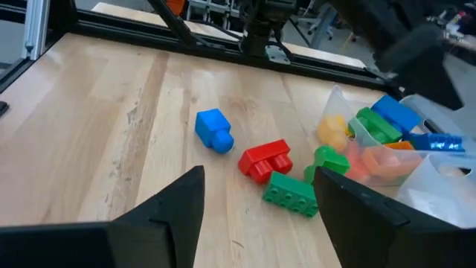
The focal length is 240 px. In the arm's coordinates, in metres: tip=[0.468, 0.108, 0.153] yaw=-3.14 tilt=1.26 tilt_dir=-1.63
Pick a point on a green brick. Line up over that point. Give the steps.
Green brick: at (288, 193)
Spot straight below the gripper: below the picture
Gap right in the picture ≈ 0.067 m
Gap up in the picture ≈ 0.093 m
Picture right, in the arm's axes = (cos(yaw), sin(yaw)) = (cos(-3.14), sin(-3.14)) = (-1.000, -0.002)
Picture up, in the arm's axes = (-sin(yaw), cos(yaw)) = (0.002, -1.000)
Move = gap right × picture right + gap up × picture up = 0.067 × (-1.000, -0.002) + 0.093 × (0.002, -1.000) = (-0.067, -0.093) m
Goal = tip + move = (0.468, 0.108) + (-0.067, -0.093) = (0.401, 0.015) m
Length of the move = √((-0.067)² + (-0.093)²) = 0.115 m
Lined up before moving (within 0.02 m)? 0.115 ≥ 0.02, so no
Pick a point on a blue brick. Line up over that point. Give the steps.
Blue brick: at (212, 125)
Spot straight below the gripper: below the picture
Gap right in the picture ≈ -0.026 m
Gap up in the picture ≈ 0.172 m
Picture right, in the arm's axes = (cos(yaw), sin(yaw)) = (cos(-3.14), sin(-3.14)) = (-1.000, -0.002)
Picture up, in the arm's axes = (-sin(yaw), cos(yaw)) = (0.002, -1.000)
Move = gap right × picture right + gap up × picture up = -0.026 × (-1.000, -0.002) + 0.172 × (0.002, -1.000) = (0.026, -0.172) m
Goal = tip + move = (0.468, 0.108) + (0.026, -0.172) = (0.494, -0.064) m
Length of the move = √(0.026² + (-0.172)²) = 0.174 m
Lined up before moving (within 0.02 m)? 0.174 ≥ 0.02, so no
